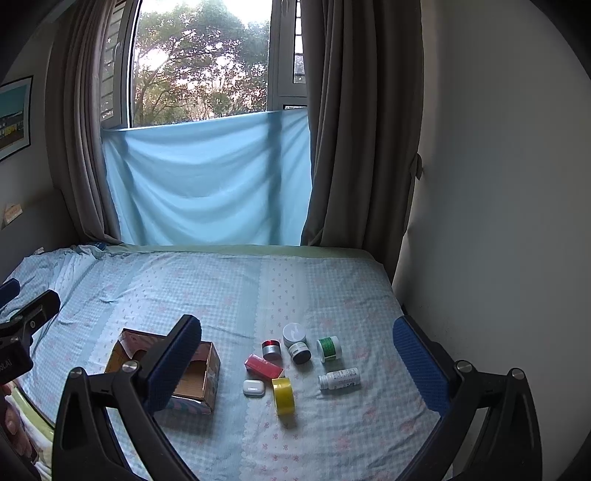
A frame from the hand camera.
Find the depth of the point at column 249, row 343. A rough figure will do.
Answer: 62 cm.
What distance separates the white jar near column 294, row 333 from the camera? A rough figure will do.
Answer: 62 cm.
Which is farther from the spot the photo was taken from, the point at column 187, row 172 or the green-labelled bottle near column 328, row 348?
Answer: The point at column 187, row 172.
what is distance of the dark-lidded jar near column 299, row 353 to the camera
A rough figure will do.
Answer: 56 cm.
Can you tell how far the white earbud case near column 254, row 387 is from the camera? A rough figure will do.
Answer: 50 cm.
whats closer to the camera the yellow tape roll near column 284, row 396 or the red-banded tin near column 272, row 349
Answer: The yellow tape roll.
